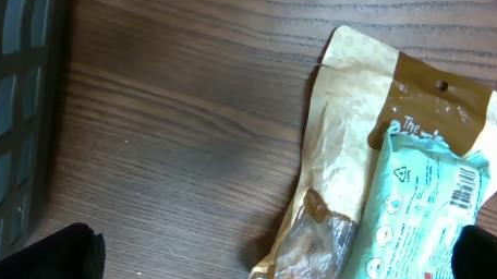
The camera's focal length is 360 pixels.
**Question:** Which side should I shove the brown snack bag at (359, 130) from, left or right, so it slides out of the frame across the closer side edge?
A) right B) left
**Answer:** B) left

**Question:** Because of the brown snack bag at (359, 130), which side of the frame is the risky lane, right or left?
A) right B) left
**Answer:** A) right

**Question:** From the wrist camera's view, on which side of the gripper, right or left, could another object sit while sharing the teal packet at (412, 239)'s side?
A) left B) right
**Answer:** B) right

